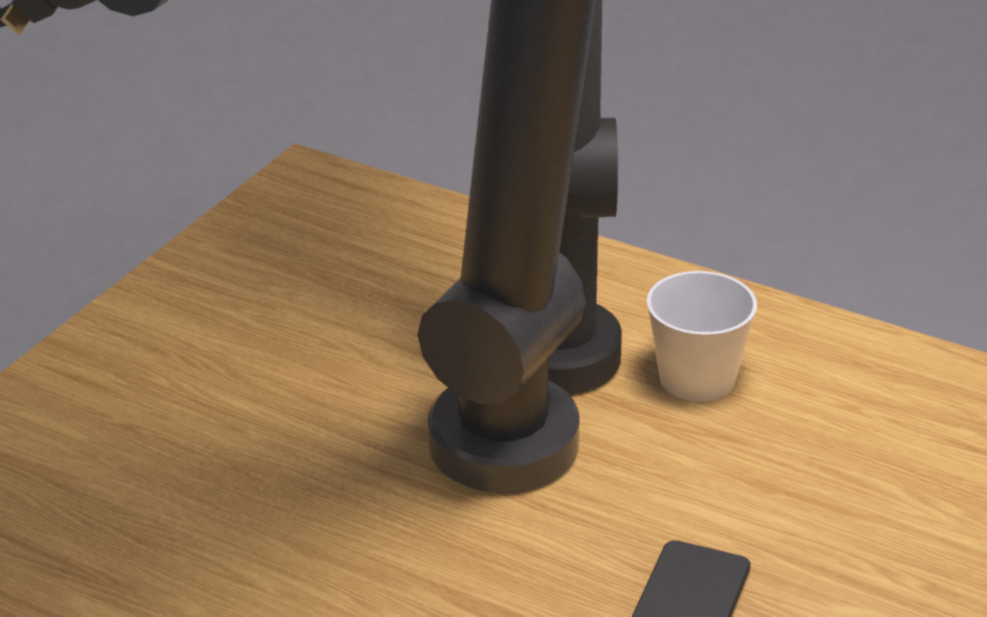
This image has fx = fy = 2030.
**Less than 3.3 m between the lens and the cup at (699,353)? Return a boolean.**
True

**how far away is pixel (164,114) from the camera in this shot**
Maybe 3.6 m.

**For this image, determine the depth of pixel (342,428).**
Close to 1.7 m.

